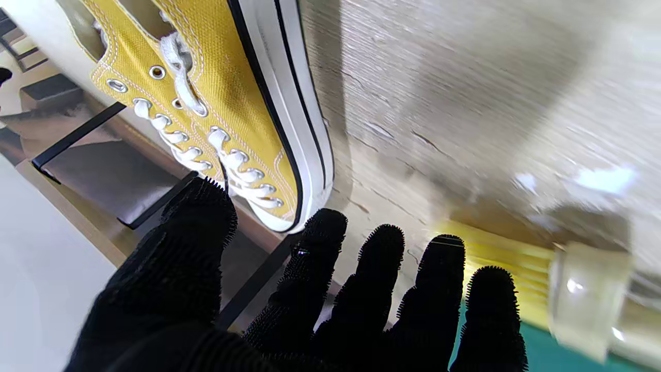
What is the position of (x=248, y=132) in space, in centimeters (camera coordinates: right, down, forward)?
(-3.7, -3.3, 14.0)

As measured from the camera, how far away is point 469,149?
12.2 centimetres

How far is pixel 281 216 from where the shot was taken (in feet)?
0.707

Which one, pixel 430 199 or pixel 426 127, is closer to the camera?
pixel 426 127

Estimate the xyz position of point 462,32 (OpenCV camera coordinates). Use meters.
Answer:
(0.045, -0.053, 0.091)

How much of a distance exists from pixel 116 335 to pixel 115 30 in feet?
0.528

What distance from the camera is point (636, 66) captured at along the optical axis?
71mm

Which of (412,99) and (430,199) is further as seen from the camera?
(430,199)

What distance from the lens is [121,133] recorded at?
0.616m

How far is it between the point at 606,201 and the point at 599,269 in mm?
25

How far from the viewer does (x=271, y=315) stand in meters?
0.103

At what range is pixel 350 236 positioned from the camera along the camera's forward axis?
0.966ft

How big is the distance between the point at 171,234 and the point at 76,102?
83.7 cm

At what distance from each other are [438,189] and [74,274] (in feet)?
1.997

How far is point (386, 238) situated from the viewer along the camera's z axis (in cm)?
12.2

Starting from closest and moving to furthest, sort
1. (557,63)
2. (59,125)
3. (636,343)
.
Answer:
(557,63) → (636,343) → (59,125)

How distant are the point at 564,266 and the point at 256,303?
0.744 feet

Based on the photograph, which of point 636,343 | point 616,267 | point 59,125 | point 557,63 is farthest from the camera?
point 59,125

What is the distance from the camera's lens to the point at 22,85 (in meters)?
0.664

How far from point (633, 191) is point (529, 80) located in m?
0.052

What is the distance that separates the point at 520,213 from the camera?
0.130 meters

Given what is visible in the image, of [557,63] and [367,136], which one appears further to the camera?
[367,136]

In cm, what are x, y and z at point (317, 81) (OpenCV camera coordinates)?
(-0.3, -6.2, 15.1)
